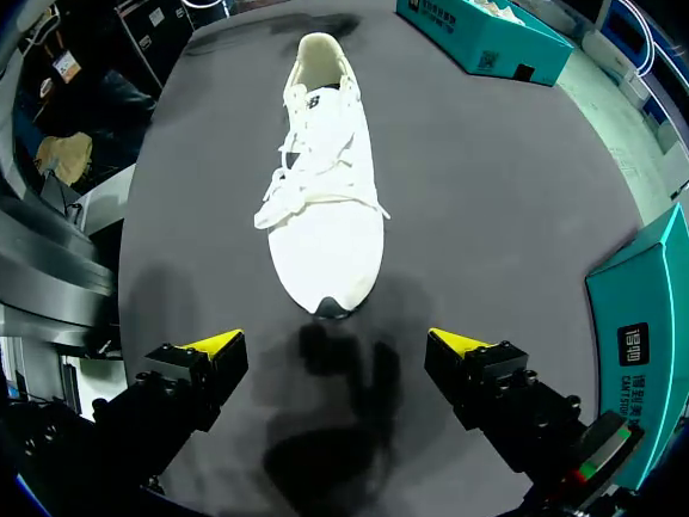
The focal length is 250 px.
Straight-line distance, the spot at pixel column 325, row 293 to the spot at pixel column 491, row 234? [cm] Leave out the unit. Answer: 20
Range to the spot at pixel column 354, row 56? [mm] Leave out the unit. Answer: 352
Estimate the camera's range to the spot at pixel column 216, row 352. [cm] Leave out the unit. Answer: 8
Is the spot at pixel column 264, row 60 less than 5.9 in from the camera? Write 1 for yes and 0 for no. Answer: 0
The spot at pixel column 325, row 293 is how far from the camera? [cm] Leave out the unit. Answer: 17
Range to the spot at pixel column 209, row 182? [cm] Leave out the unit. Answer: 28
